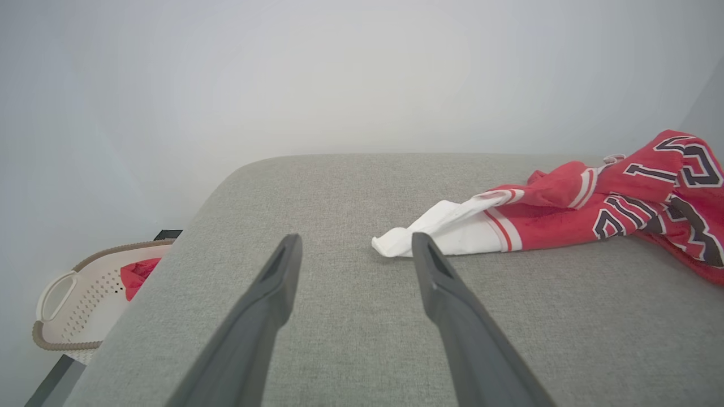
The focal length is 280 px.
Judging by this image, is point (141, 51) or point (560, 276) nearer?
point (560, 276)

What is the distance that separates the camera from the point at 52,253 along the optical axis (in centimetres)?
55.9

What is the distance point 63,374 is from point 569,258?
3.069ft

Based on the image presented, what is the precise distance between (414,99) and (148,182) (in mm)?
723

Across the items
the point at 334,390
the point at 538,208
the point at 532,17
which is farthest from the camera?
the point at 532,17

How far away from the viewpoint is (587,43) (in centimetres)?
51.7

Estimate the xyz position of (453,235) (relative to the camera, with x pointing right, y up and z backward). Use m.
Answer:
(0.084, -0.034, -0.252)

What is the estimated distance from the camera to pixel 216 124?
63.9 centimetres

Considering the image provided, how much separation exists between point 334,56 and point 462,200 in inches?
15.48

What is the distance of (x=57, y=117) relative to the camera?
54.6 centimetres

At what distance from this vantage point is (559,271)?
0.245 m

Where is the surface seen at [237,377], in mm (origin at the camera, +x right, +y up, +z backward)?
(-26, -38, -57)

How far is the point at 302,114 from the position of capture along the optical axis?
61.8 centimetres

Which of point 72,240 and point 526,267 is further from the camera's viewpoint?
point 72,240

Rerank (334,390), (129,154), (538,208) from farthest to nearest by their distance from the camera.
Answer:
(129,154), (538,208), (334,390)

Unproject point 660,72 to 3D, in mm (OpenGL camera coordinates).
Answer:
(636, 266, -547)

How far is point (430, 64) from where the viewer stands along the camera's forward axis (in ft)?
1.794

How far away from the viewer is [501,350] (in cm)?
6.1

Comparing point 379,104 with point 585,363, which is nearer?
point 585,363

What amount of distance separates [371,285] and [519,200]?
0.145 metres

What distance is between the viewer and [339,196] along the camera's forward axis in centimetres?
35.7

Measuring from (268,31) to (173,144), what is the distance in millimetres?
372

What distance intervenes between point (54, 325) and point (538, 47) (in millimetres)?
1056
